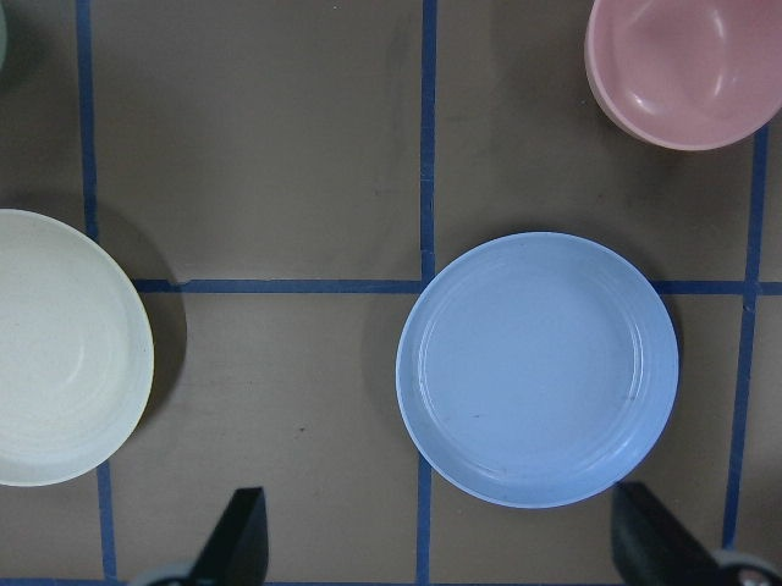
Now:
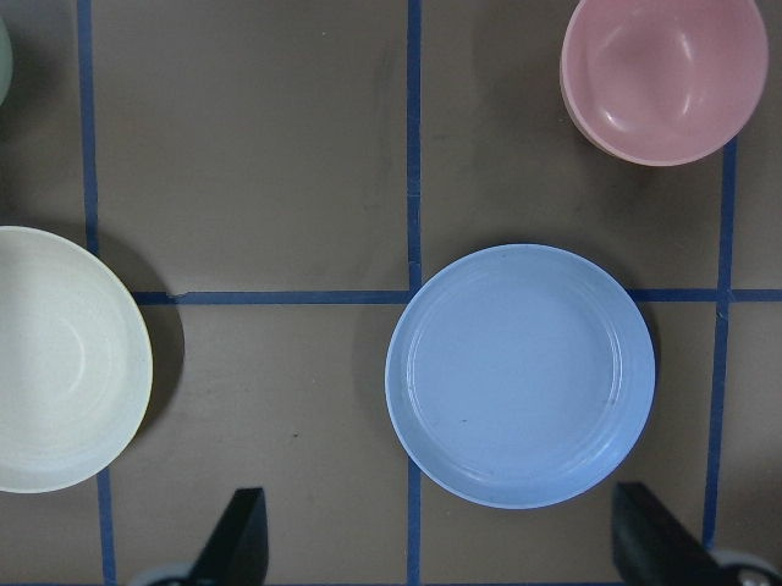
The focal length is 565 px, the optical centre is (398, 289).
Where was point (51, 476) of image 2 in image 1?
[50, 469]
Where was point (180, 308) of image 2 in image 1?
[183, 296]
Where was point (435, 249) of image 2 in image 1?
[449, 237]
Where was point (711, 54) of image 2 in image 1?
[746, 32]
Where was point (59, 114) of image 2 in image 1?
[56, 91]
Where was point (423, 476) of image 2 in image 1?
[434, 473]
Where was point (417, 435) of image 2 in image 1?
[428, 430]
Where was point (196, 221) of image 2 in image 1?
[199, 205]
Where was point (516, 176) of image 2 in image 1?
[535, 160]
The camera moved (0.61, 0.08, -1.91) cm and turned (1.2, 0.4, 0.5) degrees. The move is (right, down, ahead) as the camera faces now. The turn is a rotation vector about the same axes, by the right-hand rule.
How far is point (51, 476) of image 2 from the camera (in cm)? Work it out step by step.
Match in image 1: (50, 469)
Lens distortion: small
With the camera's turn undone = (50, 469) rotated by (-1.2, -0.4, -0.5) degrees = (44, 486)
Shift in y = 486 − 476 = 10 px
Pixels from centre = 486 − 289 = 197 px
Depth = (focal length × move down − pixels from centre × move ahead) / shift = (565 × 0.08 − 197 × (-1.91)) / 10 = (45.2 − (-376.27)) / 10 = 421.47 / 10 = 42.1 cm
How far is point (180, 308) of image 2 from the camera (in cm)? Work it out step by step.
Match in image 1: (183, 296)
Lens distortion: small
With the camera's turn undone = (183, 296) rotated by (-1.2, -0.4, -0.5) degrees = (178, 310)
Shift in x = 178 − 180 = -2 px, too small to triangulate
Estimated depth ≈ 43.5 cm
